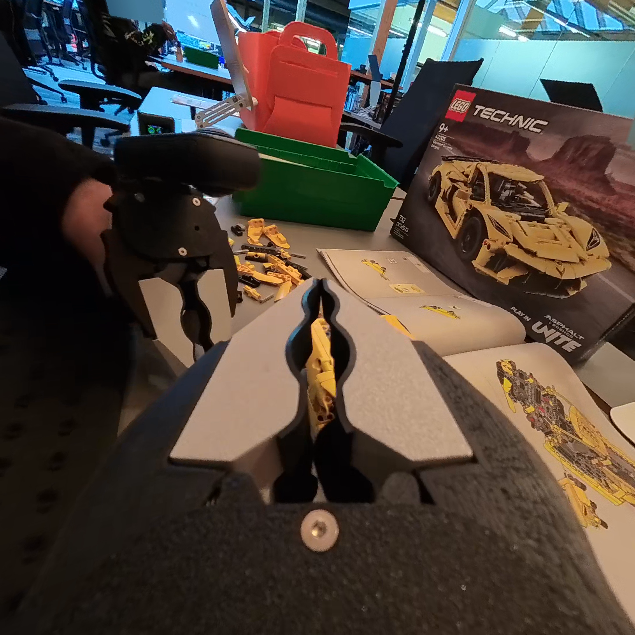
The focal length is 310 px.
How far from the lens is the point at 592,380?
39.1 centimetres

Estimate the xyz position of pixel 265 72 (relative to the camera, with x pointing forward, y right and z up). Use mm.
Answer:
(888, -147, 698)

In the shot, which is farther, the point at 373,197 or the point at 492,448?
the point at 373,197

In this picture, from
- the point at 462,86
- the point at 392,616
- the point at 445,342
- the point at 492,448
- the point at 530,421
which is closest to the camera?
the point at 392,616

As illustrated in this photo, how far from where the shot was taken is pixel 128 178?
208 millimetres

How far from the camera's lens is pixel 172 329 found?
22.0cm

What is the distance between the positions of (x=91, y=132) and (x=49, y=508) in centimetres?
114.6

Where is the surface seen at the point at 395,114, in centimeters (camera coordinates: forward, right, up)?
(143.5, 36.5, 94.4)

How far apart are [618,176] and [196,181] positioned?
445mm

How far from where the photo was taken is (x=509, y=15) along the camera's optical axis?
414.1 centimetres

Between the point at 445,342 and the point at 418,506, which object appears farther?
the point at 445,342

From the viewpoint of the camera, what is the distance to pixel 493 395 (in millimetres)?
295

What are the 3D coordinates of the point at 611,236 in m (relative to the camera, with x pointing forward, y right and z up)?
(0.350, 0.338, 0.094)

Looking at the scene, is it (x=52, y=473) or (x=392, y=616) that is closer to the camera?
(x=392, y=616)

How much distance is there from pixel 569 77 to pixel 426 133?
3.864 m

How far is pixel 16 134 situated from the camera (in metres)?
0.209

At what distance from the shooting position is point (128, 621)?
1.65 inches

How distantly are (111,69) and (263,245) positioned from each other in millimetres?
3159

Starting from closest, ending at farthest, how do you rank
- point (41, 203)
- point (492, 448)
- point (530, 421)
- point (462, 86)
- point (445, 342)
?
point (492, 448), point (41, 203), point (530, 421), point (445, 342), point (462, 86)

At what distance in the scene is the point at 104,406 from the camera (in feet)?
0.706

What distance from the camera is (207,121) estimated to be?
91.9cm

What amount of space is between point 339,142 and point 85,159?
1543 millimetres

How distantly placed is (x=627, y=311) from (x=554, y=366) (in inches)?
4.12
